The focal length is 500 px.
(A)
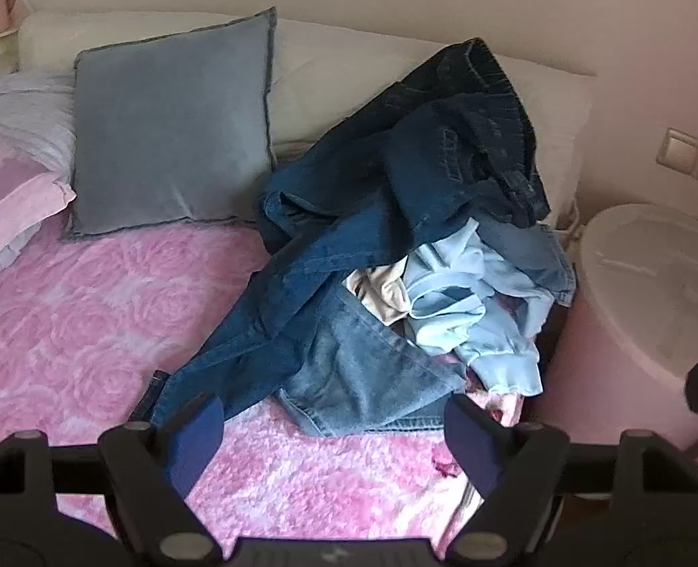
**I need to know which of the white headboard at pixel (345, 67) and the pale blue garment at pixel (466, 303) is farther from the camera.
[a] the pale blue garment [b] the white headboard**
b

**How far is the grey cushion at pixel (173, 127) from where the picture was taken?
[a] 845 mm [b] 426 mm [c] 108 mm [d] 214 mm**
a

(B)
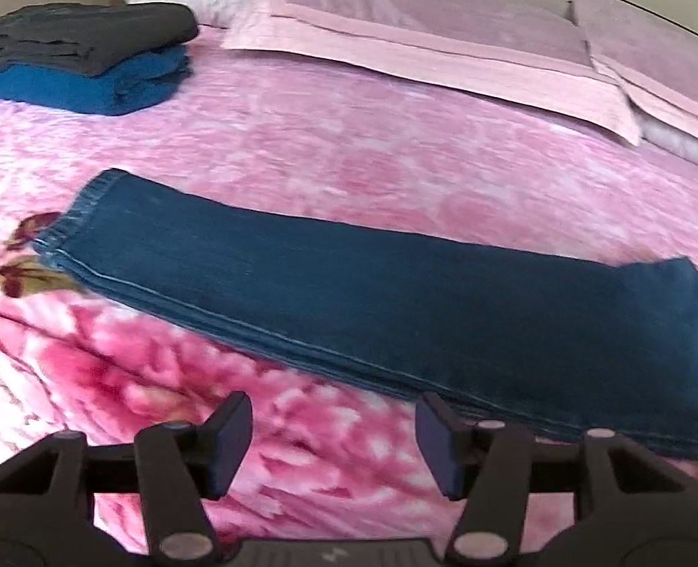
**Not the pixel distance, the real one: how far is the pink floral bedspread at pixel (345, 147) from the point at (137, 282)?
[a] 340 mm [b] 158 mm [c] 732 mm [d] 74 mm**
a

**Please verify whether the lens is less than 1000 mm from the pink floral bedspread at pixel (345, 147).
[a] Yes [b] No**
a

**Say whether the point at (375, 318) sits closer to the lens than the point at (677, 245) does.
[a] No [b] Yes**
b

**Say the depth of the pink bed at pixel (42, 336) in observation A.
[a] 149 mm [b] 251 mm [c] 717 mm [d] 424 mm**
c

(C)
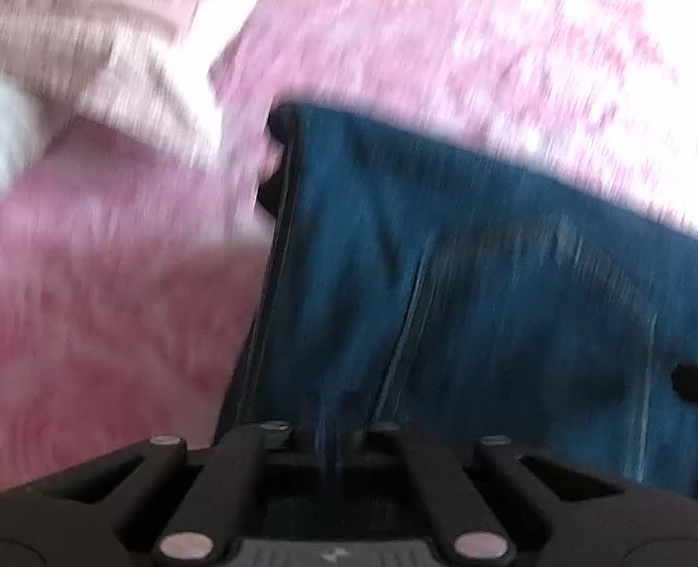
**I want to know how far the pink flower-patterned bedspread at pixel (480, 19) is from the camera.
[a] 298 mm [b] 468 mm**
b

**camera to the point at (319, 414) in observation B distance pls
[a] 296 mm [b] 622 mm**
a

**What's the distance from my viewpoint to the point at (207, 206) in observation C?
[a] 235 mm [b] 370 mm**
b

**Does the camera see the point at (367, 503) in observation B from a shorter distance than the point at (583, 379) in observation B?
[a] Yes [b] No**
a

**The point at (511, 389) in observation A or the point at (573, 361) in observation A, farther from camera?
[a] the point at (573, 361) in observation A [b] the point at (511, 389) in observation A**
a

